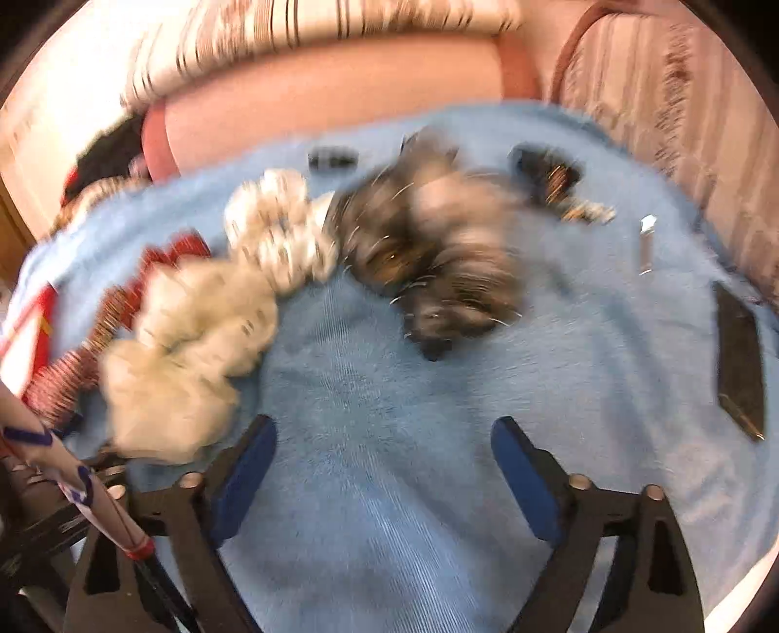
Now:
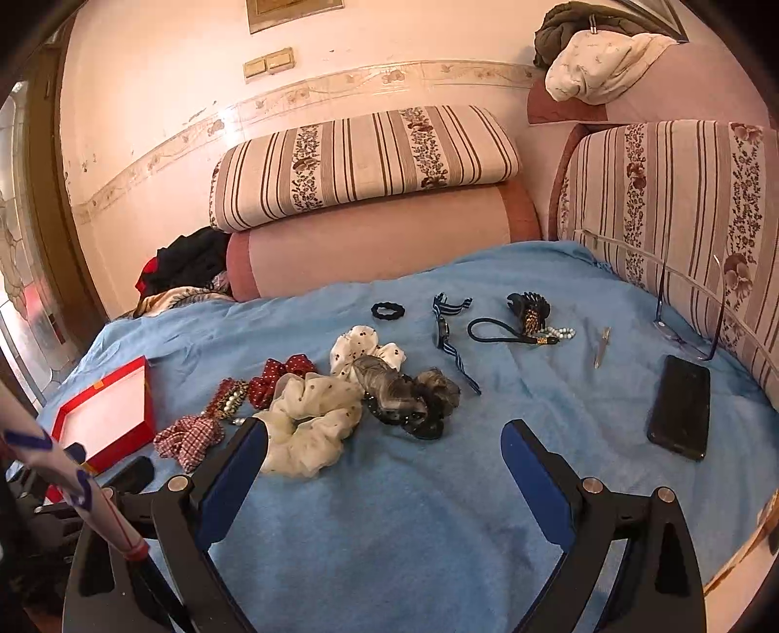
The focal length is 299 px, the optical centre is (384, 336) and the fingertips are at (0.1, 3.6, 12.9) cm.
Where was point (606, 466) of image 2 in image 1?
[673, 437]
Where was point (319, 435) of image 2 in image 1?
[191, 379]
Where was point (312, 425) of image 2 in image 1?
[183, 360]
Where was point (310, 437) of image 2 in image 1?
[177, 386]
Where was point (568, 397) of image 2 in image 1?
[633, 306]
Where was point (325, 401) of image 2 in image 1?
[209, 309]
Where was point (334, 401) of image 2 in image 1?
[224, 306]
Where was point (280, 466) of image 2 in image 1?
[139, 444]
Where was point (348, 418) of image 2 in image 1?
[246, 338]
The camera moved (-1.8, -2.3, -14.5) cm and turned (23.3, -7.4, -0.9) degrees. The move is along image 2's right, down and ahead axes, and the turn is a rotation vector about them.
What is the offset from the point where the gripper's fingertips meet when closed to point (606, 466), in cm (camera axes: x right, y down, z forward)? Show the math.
Same point in image 1: (673, 437)
Lens distortion: too large to triangulate
Estimated depth: about 18.3 cm
Right of the camera: about 18.9 cm
Down from the camera: about 11.0 cm
Offset = (right, down, depth) - fingertips = (18.9, 11.0, 18.3) - (0.1, 3.6, 12.9) = (18.8, 7.4, 5.4) cm
Between the fingers? no
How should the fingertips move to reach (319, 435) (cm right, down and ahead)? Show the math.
Same point in image 1: (191, 379)
Lens distortion: too large to triangulate
Estimated depth: about 25.8 cm
Right of the camera: about -6.0 cm
Down from the camera: about 9.0 cm
Offset = (right, down, depth) - fingertips = (-6.0, 9.0, 25.8) - (0.1, 3.6, 12.9) = (-6.1, 5.4, 12.9) cm
Between the fingers? no
